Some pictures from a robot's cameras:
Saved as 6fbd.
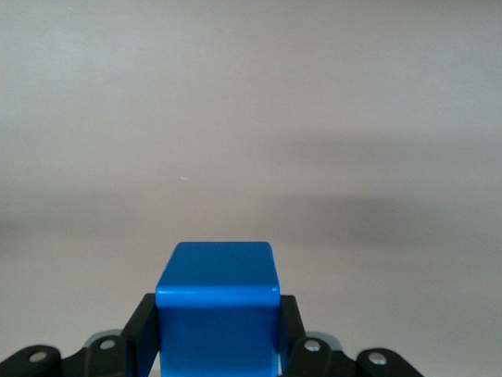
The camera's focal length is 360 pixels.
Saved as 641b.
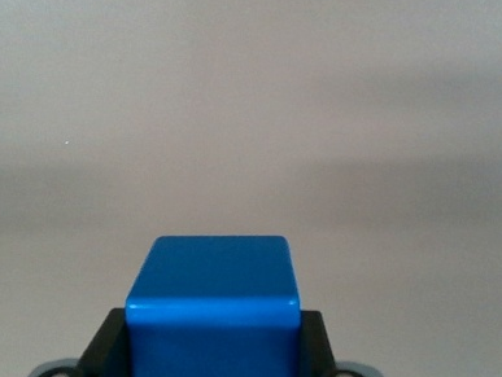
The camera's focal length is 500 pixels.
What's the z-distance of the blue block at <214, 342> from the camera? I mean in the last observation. 14.3 cm
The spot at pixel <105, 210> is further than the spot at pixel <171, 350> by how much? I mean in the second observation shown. 31.2 cm
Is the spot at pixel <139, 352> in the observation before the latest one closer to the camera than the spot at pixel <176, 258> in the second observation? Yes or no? yes
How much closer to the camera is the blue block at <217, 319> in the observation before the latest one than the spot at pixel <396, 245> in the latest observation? 32.9 cm
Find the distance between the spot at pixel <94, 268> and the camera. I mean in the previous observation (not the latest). 44.6 cm
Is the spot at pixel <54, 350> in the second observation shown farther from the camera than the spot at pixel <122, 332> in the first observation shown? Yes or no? yes
